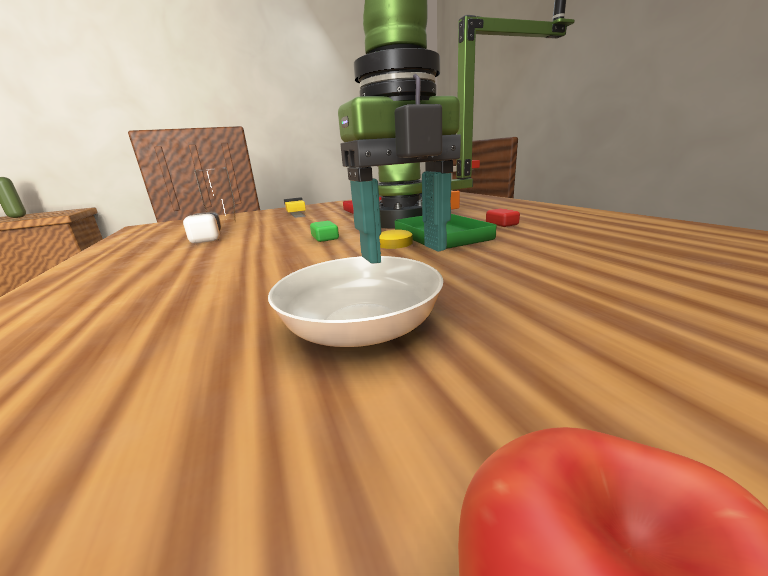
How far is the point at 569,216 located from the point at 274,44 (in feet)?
10.202

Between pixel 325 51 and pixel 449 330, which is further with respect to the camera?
pixel 325 51

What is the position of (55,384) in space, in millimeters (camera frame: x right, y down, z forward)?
(-298, 88, 301)

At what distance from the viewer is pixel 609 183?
2.125 metres

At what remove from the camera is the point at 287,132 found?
308.7cm

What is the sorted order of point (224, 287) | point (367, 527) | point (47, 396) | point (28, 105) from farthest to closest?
point (28, 105), point (224, 287), point (47, 396), point (367, 527)

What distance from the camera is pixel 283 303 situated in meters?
0.351

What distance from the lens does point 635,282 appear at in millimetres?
421

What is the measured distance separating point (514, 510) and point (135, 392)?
1.036 ft

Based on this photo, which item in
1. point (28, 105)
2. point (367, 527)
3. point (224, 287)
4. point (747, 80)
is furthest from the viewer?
point (28, 105)

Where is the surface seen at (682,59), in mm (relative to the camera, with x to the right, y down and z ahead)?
(1504, -1151, 1669)

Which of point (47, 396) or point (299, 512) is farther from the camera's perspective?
point (47, 396)

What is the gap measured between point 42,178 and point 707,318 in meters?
3.794

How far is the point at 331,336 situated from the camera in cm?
28.1

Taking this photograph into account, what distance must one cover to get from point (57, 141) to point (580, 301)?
11.891 feet

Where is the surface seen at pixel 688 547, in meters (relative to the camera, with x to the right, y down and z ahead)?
(0.075, 0.064, 0.082)

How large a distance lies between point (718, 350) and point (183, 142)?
1.892 metres

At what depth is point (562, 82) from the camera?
2278mm

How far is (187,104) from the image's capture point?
2.740 m

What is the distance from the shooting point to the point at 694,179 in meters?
1.723

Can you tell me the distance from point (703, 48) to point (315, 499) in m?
2.460

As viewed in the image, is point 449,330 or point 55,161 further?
point 55,161

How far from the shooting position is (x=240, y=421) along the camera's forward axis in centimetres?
24.2
